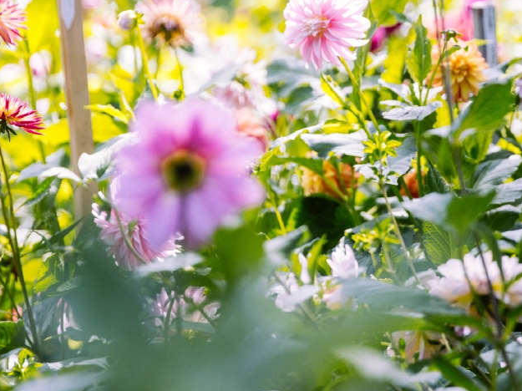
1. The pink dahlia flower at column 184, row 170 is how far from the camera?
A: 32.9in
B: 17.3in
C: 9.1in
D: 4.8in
A
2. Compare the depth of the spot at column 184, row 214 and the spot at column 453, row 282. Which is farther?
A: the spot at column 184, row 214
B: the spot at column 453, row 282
B
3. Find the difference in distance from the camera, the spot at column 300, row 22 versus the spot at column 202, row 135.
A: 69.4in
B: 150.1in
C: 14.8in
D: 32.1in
C
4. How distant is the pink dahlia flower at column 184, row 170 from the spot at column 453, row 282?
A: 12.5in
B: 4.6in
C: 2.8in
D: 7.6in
A
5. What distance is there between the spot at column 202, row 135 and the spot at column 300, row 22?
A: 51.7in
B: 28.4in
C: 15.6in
C
